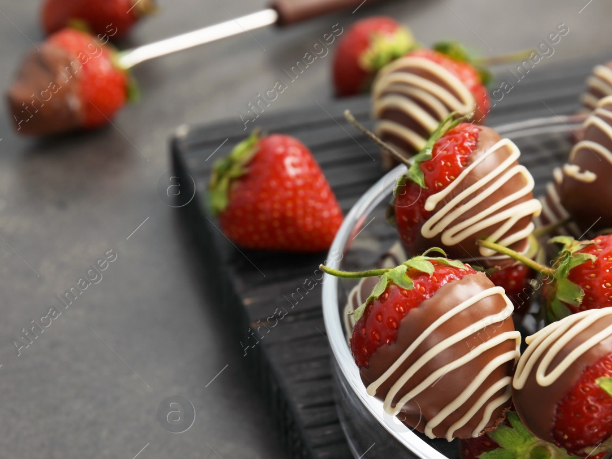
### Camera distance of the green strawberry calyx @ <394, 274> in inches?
11.3

